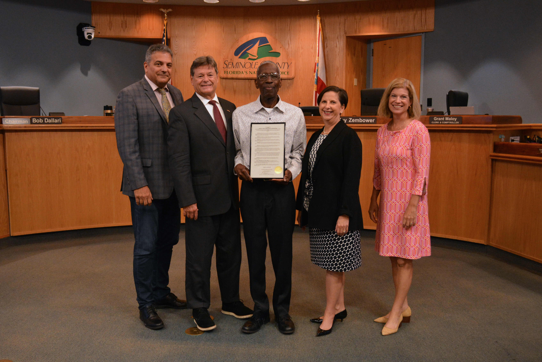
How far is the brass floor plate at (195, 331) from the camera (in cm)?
235.7
